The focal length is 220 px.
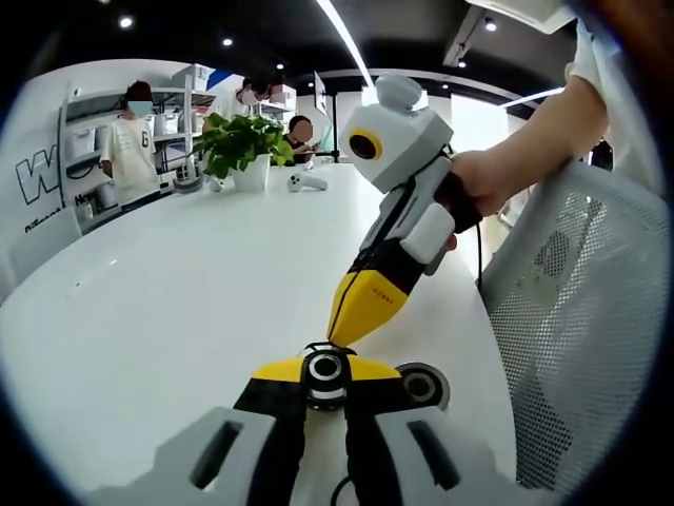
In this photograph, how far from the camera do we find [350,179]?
2.958ft

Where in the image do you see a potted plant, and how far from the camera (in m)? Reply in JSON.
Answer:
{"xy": [243, 142], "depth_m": 0.615}

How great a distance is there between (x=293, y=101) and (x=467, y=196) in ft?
16.845

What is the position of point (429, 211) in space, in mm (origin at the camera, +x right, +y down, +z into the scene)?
(60, -28, 127)

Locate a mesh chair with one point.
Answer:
(579, 317)

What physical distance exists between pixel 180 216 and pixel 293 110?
470.5 cm

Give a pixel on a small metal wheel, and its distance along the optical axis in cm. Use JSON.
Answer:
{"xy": [324, 375], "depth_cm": 11.2}

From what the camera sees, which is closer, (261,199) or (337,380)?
(337,380)

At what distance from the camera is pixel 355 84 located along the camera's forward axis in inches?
169.49

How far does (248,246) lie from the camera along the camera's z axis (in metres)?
0.316

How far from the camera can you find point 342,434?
95mm

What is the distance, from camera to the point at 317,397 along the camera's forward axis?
10.3cm

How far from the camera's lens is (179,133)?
1631 mm

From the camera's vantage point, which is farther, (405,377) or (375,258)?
(375,258)

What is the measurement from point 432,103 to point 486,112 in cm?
147.9

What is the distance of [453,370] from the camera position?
12.8cm

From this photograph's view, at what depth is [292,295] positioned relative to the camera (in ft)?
0.696

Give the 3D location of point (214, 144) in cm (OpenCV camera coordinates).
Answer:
(-39.6, -37.4, 60.1)

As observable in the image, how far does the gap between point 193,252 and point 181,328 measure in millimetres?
177

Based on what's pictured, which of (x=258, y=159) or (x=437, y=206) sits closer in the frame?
(x=437, y=206)
